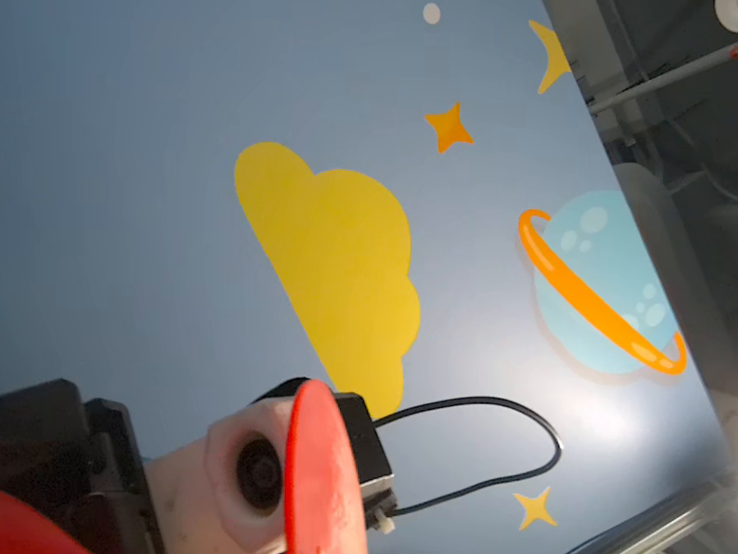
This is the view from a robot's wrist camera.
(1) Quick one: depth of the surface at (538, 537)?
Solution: 77.0cm
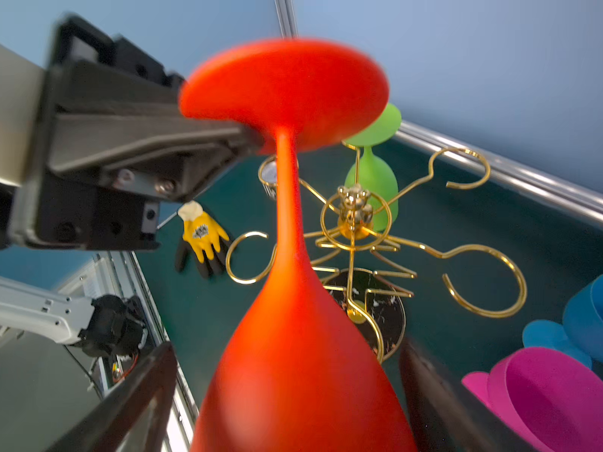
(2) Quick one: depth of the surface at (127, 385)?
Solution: 7.0cm
